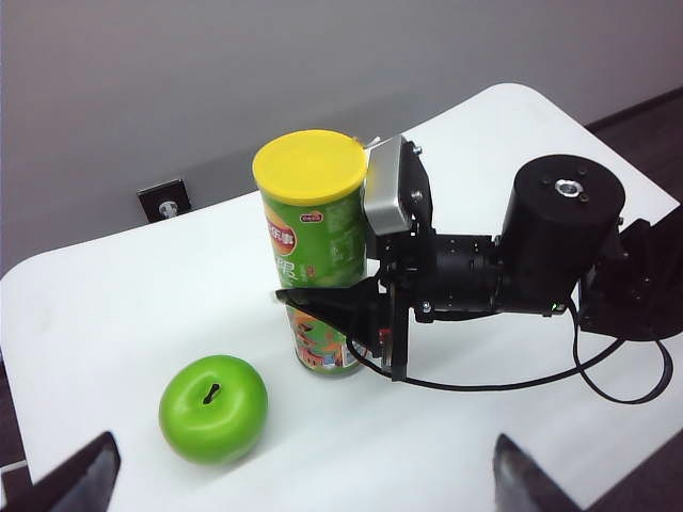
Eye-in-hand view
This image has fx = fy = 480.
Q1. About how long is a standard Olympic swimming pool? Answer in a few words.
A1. 50 metres

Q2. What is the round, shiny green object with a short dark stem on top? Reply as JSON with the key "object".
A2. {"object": "apple"}

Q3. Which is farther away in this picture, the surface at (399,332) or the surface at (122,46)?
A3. the surface at (122,46)

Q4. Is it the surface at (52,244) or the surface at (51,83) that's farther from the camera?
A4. the surface at (52,244)

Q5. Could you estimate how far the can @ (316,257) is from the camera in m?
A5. about 0.315 m

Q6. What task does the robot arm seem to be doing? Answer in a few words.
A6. Gripping a snack canister

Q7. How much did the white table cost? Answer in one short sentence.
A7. The photo doesn't show what the table cost.

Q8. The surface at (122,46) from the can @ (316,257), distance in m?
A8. about 0.582 m

